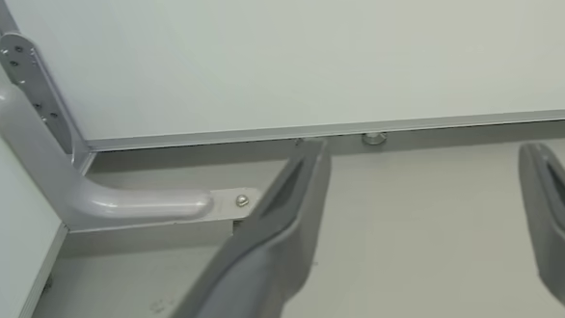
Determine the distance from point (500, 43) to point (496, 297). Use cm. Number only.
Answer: 31.9
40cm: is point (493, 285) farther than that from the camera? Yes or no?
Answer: yes
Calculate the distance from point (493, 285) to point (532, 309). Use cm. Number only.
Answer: 5.3
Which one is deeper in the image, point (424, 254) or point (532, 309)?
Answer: point (424, 254)
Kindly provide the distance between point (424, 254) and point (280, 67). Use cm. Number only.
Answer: 29.8
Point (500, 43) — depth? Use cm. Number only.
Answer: 55.2
